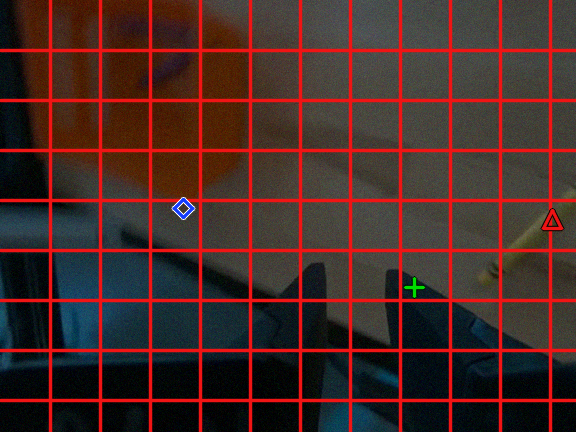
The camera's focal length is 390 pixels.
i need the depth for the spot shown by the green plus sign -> 8.7 cm.
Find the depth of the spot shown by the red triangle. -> 18.5 cm.
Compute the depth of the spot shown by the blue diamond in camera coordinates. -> 32.4 cm.
